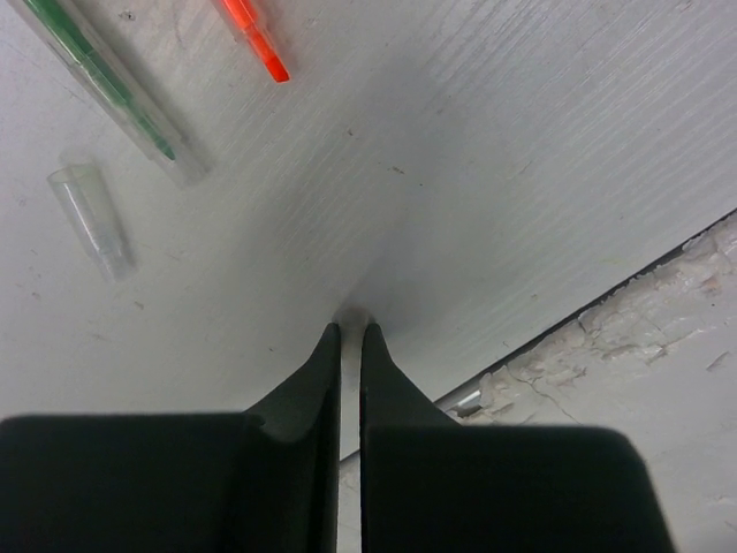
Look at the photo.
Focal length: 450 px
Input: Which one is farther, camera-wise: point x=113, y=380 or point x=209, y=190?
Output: Point x=113, y=380.
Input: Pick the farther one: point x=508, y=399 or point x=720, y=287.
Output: Point x=508, y=399.
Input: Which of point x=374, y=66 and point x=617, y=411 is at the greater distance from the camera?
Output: Point x=617, y=411.
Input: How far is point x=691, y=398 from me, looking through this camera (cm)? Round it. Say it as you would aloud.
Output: Sixteen centimetres.
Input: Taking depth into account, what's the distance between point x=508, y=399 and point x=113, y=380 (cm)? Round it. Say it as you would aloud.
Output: Fifteen centimetres.
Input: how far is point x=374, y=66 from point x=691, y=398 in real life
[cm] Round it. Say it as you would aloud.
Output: Sixteen centimetres.
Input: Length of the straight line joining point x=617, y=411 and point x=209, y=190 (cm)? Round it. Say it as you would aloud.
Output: Sixteen centimetres.
